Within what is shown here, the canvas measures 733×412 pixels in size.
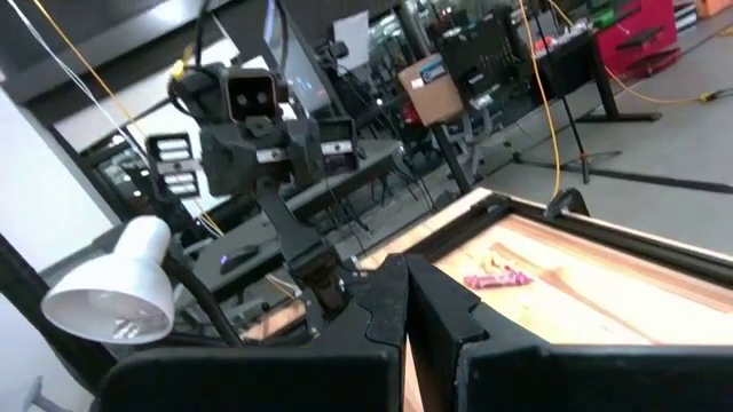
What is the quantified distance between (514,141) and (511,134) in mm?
182

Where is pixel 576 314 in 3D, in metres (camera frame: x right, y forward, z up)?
(0.234, 0.423, -0.125)

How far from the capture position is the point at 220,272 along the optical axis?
1049 millimetres

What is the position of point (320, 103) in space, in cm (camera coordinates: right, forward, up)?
(-16.5, 114.3, 31.5)

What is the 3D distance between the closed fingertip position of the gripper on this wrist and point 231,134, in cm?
25.3

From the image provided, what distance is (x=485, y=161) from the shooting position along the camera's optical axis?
3.513m

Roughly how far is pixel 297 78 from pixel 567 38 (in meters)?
2.180

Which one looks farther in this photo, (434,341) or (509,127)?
(509,127)

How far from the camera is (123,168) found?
3.118 metres

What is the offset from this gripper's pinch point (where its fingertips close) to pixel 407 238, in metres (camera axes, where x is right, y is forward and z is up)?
(0.064, 0.711, -0.054)

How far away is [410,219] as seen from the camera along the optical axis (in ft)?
10.402

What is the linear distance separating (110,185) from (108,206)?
0.579 feet

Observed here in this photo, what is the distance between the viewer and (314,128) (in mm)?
342

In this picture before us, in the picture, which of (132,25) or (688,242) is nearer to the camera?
(688,242)

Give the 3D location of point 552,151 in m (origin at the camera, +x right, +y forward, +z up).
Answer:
(1.476, 3.041, 0.446)

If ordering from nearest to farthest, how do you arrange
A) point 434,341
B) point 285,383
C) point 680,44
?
point 285,383, point 434,341, point 680,44

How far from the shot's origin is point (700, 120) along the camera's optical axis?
236.3cm

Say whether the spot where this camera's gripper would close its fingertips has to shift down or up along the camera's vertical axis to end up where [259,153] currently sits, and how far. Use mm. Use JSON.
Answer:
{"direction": "up", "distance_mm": 66}

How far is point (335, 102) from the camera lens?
1.104 meters

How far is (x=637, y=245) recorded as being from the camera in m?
0.452

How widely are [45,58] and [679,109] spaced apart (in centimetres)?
466.3

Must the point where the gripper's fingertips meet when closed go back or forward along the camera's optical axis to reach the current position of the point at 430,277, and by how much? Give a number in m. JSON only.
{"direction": "back", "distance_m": 0.023}

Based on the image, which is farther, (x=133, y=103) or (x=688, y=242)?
(x=133, y=103)

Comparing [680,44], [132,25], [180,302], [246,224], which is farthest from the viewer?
[680,44]

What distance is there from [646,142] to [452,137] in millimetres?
1441

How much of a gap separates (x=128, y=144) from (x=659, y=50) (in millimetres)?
4849

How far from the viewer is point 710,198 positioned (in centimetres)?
171.4
